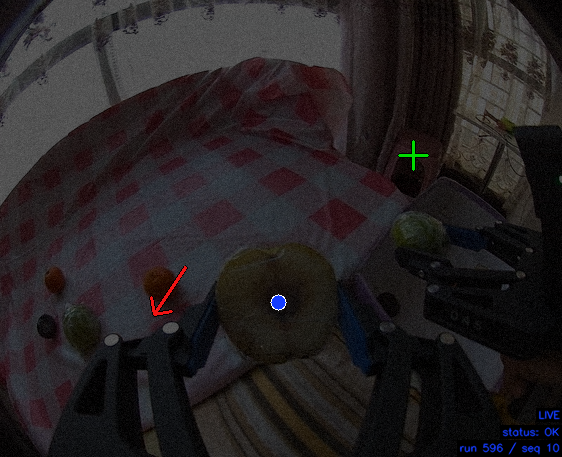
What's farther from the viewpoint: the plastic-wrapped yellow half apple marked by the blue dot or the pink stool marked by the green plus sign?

The pink stool

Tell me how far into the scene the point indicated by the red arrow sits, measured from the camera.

193 mm

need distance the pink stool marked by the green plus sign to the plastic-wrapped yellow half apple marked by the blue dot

1154 mm

